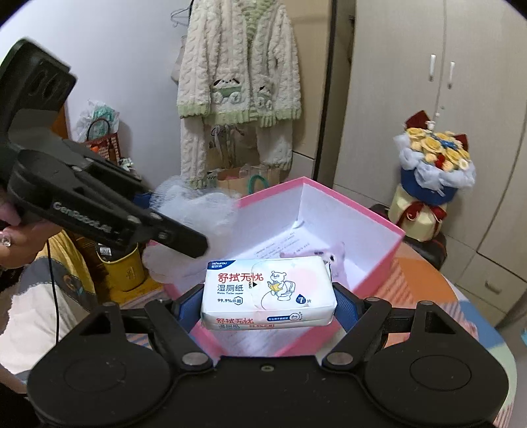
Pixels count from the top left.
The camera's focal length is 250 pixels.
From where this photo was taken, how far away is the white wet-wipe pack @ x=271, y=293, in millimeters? 124mm
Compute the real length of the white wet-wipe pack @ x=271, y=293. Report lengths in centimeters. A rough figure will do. 7cm
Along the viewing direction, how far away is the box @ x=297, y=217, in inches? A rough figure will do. 19in
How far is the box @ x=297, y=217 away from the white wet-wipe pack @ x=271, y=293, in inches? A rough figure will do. 14in
